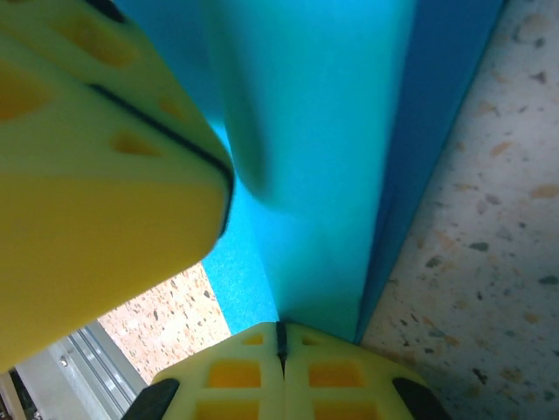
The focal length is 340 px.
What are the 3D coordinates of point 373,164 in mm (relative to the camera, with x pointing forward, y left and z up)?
(57, -15, 8)

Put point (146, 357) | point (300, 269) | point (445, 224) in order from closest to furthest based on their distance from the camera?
1. point (445, 224)
2. point (300, 269)
3. point (146, 357)

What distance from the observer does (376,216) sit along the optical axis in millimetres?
61

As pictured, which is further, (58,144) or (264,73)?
(264,73)

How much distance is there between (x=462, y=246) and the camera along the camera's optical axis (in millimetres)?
57

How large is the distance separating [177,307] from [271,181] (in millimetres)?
84

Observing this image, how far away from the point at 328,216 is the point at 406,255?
0.053ft

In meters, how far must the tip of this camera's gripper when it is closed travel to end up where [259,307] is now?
0.01

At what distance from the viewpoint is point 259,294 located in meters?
0.09

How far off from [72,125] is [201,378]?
0.05 metres

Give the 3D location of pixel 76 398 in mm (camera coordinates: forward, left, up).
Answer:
(329, 199, -180)

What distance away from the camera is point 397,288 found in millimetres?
67

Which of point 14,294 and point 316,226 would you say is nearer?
point 14,294

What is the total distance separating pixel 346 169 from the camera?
6.0 cm

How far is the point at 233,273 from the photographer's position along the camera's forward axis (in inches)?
3.77

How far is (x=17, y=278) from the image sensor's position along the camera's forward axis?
34 millimetres

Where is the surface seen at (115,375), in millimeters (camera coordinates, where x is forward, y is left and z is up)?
(224, 109, -107)

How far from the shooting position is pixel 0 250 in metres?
0.03

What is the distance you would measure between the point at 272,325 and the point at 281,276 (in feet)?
0.05

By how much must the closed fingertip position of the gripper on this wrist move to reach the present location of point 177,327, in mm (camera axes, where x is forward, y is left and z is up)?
(46, 43, -12)

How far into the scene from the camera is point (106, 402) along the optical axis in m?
0.26

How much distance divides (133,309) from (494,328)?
156mm

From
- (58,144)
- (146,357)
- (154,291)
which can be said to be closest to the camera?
(58,144)

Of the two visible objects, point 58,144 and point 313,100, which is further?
point 313,100

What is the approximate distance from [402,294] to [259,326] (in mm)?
38

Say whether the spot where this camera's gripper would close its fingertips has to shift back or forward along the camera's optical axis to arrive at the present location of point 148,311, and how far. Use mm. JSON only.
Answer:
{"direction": "forward", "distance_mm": 62}

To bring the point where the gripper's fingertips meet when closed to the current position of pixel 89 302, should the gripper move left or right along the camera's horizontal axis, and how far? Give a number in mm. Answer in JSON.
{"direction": "left", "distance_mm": 26}
